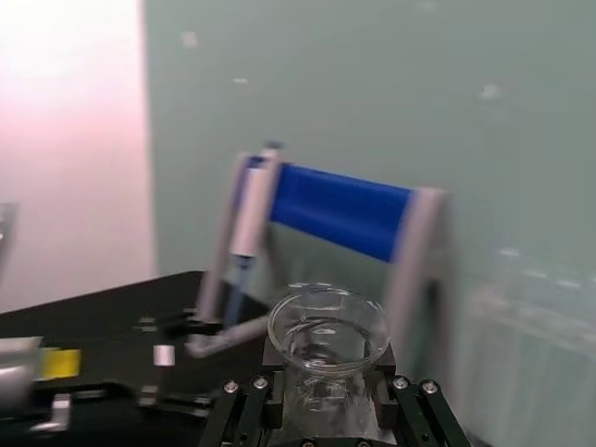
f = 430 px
How far does the spot at pixel [521, 339] lie from the point of view of this shot? Answer: 40.2 cm.
Tell me the distance from the camera to the spot at pixel [109, 119]. Answer: 93.0 cm.
Let me know whether the spot at pixel [8, 287] is farther from the camera than 40 cm. Answer: Yes.
Find the distance between the spot at pixel [429, 14] and the camera. Answer: 42.8 cm.
what is distance of the spot at pixel [14, 21] to the camera Answer: 79.7 cm.
Which is further off, the spot at pixel [220, 374] or the spot at pixel [203, 9]? Answer: The spot at pixel [203, 9].
